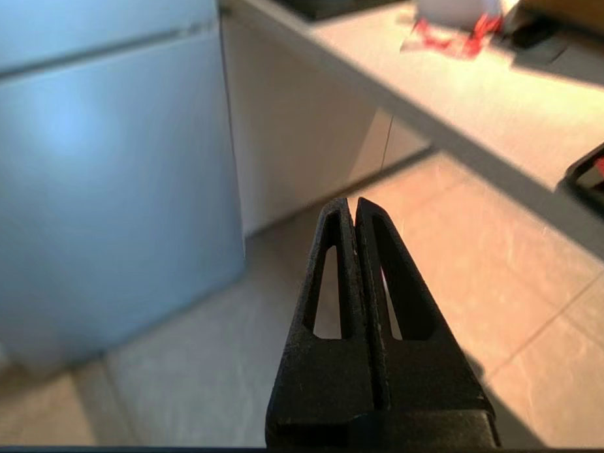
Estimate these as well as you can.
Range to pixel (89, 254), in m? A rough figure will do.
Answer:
0.97 m
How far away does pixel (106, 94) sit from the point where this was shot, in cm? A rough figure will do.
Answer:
77 cm
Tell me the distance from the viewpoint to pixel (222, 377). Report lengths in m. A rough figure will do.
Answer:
1.19 m
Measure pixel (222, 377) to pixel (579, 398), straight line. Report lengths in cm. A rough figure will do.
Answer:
103 cm
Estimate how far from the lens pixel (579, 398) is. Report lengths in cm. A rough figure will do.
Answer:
120 cm
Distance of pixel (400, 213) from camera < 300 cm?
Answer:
Yes
